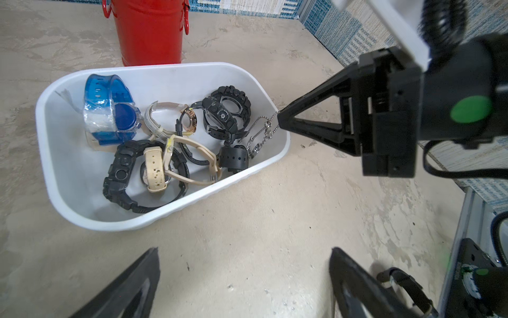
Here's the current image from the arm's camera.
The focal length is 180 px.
Input: To get the black watch at (x=129, y=150) centred in the shot as soon as possible, should the camera turn right or left?
Output: left
Input: If the black watch at (x=129, y=150) were dragged vertically to the bottom of the photo, would the bottom-left quarter contain it?
Output: yes
